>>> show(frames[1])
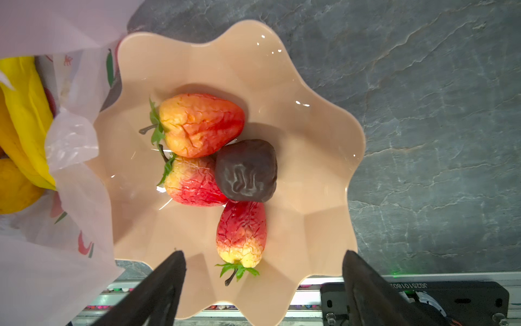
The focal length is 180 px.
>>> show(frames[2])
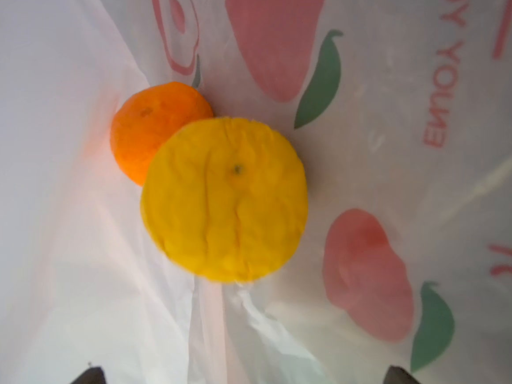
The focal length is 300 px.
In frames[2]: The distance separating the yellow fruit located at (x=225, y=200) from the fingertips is 5.8 centimetres.
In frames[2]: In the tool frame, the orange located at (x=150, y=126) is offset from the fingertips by 4.5 centimetres to the left, 5.7 centimetres up and 9.0 centimetres forward.
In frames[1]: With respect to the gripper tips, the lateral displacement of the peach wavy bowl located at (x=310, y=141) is 4.4 centimetres to the right.
